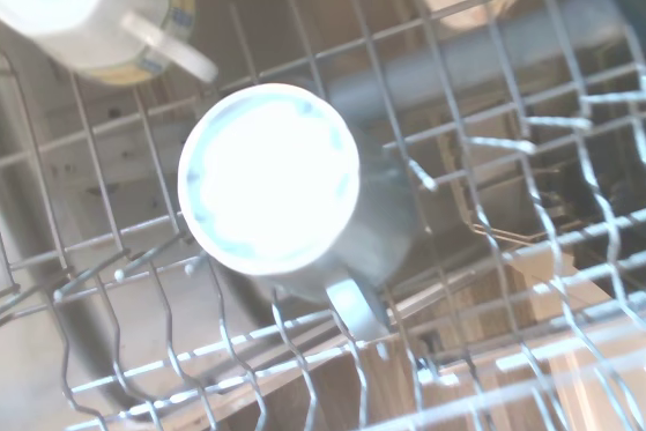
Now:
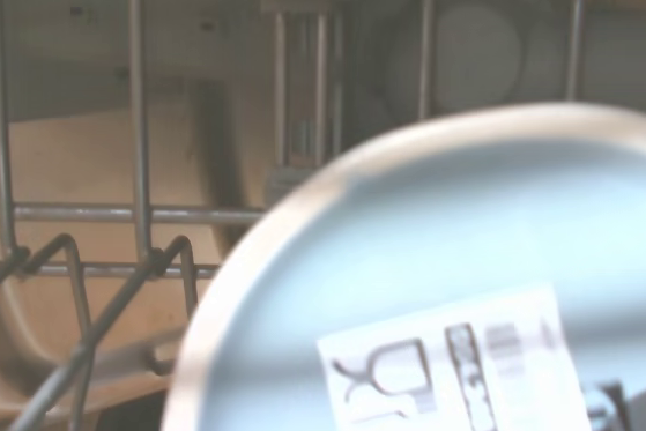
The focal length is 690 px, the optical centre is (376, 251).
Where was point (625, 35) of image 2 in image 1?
[346, 82]
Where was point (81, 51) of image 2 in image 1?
[132, 173]
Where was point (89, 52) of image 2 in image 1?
[135, 172]
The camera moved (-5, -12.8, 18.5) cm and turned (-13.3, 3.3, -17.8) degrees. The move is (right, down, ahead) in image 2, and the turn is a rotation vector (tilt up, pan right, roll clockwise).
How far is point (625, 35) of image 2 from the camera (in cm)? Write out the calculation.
Same point in image 1: (346, 82)
Lens distortion: small
Without the rotation = (346, 82) rotated by (13.3, -3.3, 17.8) degrees = (386, -107)
Parallax in x = 386 − 625 = -239 px
Pixels from centre = 386 − 376 = 10 px
Depth = (focal length × move right − pixels from centre × move ahead) / parallax = (690 × (-5) − 10 × 18.5) / (-239) = (-3450 − 185) / (-239) = -3635 / (-239) = 15.2 cm
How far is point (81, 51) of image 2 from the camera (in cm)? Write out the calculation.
Same point in image 1: (132, 173)
Lens distortion: small
Without the rotation = (132, 173) rotated by (13.3, -3.3, 17.8) degrees = (133, -84)
Parallax in y = -84 − 51 = -135 px
Pixels from centre = -84 − 251 = -335 px
Depth = (focal length × move down − pixels from centre × move ahead) / parallax = (690 × (-12.8) − (-335) × 18.5) / (-135) = (-8832 − (-6197.5)) / (-135) = -2634.5 / (-135) = 19.5 cm
